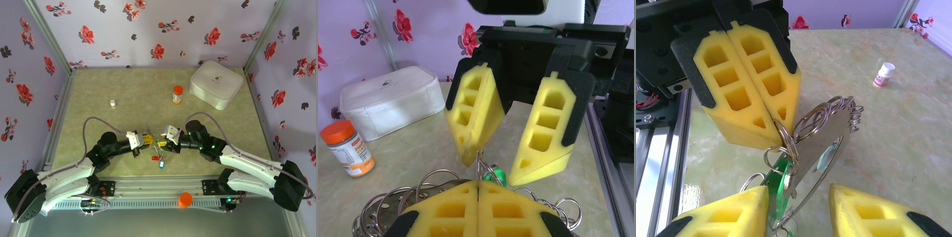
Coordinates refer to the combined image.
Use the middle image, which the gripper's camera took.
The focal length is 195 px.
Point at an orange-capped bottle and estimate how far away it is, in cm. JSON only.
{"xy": [349, 148], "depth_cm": 34.9}
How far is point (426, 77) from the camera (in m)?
0.559
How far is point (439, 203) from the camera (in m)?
0.071
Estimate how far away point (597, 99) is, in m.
0.470
